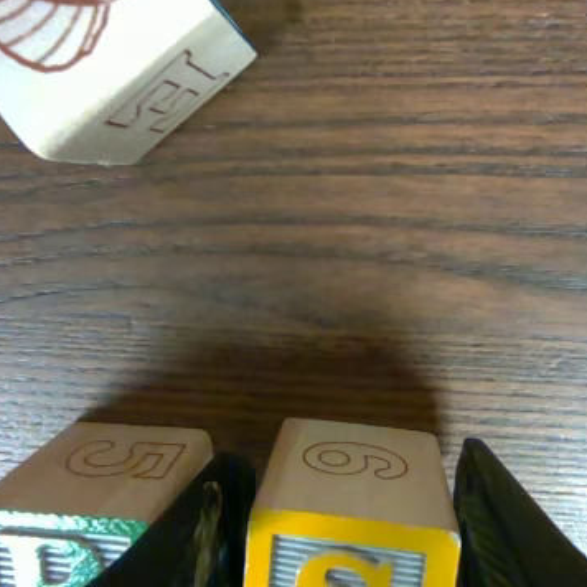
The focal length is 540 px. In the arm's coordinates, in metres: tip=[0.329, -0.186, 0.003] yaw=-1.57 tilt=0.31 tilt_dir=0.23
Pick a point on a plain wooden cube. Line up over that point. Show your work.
Plain wooden cube: at (352, 513)
Spot straight below the gripper: (330, 479)
Offset right in the image ≈ 0.004 m
Offset up in the image ≈ 0.005 m (measured in the arm's xy plane; from this camera angle, the point appears below the landing spot)
Image right, in the arm's axes = (cos(yaw), sin(yaw)) = (cos(-1.57), sin(-1.57)) = (0.001, -1.000)
Image up, in the arm's axes = (-sin(yaw), cos(yaw)) = (1.000, 0.001)
Move = offset right × image right + offset up × image up = 0.004 × (0.001, -1.000) + 0.005 × (1.000, 0.001) = (0.005, -0.004) m
Goal = tip + move = (0.329, -0.186) + (0.005, -0.004) = (0.334, -0.190) m
Length of the move = √(0.005² + (-0.004)²) = 0.006 m
Lined up already (within 0.02 m)? 0.006 < 0.02, so yes
